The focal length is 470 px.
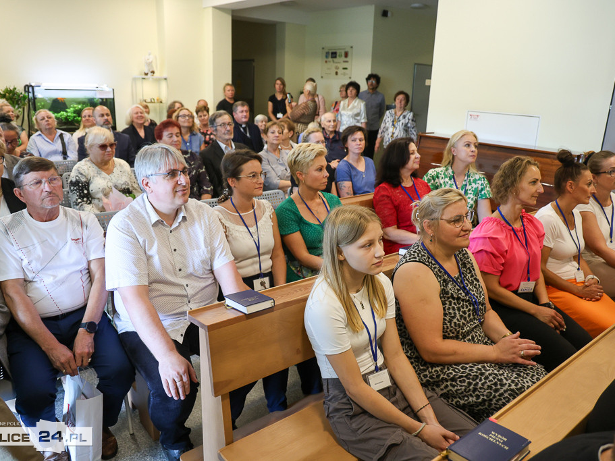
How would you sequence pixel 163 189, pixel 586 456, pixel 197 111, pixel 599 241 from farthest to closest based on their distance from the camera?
pixel 197 111, pixel 599 241, pixel 163 189, pixel 586 456

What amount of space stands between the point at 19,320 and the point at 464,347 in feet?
6.06

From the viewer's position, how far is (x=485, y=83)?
5.46 metres

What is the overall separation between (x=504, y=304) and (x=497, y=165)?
2.92 m

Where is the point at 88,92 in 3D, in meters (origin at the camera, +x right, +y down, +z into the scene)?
(-3.83, -2.42, 8.23)

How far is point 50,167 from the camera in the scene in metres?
2.17

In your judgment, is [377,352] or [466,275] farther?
[466,275]

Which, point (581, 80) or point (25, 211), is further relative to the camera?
point (581, 80)

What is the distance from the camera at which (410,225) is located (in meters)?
3.28

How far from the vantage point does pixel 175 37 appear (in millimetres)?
8684

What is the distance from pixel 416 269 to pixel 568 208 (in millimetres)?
1601

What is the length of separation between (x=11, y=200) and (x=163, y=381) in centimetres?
142

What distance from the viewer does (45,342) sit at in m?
1.98

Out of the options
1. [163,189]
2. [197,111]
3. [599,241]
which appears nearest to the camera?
[163,189]

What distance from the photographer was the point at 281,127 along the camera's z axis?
15.2 feet

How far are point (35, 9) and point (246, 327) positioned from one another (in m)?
8.47

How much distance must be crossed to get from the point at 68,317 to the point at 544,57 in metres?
5.06

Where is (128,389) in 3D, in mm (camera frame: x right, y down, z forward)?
(-766, 680, 2014)

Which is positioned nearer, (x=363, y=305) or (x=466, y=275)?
(x=363, y=305)

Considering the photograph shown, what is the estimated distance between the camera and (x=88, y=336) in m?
2.04

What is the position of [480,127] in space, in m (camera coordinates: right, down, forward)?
(2.05, -1.22, 5.52)

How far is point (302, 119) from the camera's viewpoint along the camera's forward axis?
7435 mm

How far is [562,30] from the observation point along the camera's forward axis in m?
4.76
